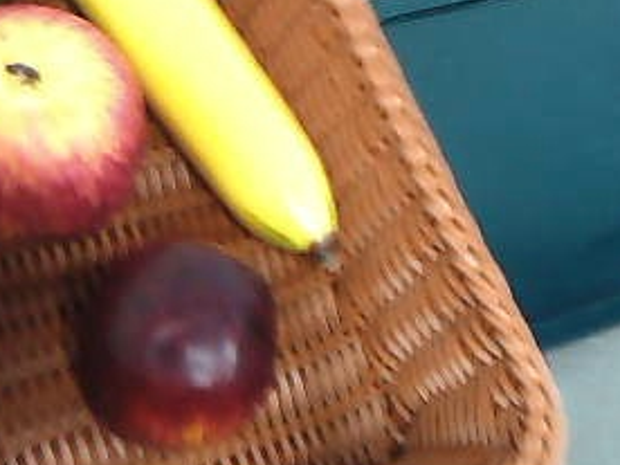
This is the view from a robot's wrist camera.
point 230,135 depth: 34.0 centimeters
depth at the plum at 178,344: 28.6 centimeters
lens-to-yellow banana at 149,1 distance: 34.8 centimeters
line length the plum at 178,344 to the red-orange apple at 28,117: 7.8 centimeters
